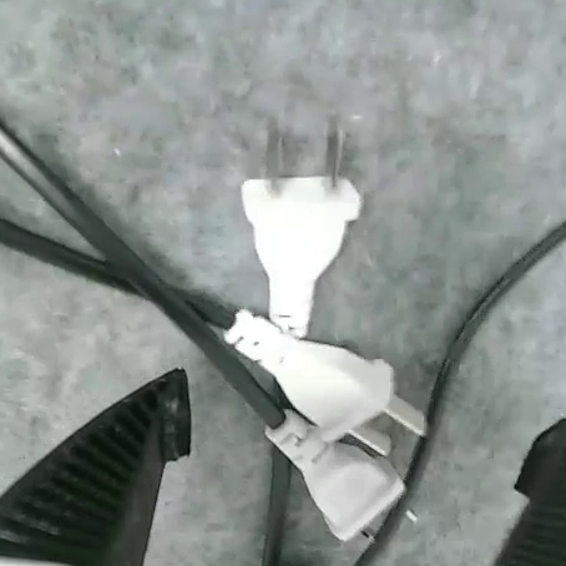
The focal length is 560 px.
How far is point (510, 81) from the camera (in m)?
0.117
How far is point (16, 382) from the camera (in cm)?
13.3
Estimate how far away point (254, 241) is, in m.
0.124
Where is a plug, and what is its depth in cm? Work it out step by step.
Position in the image: (301, 217)
Edge pixels: (300, 177), (308, 325)
Span in the image = sqrt((308 - 300)^2 + (325 - 177)^2) = 148 px
Real span: about 3.5 cm
Distance from the camera = focal length * real span / span in the image = 560 * 3.5 / 148 = 13.2 cm
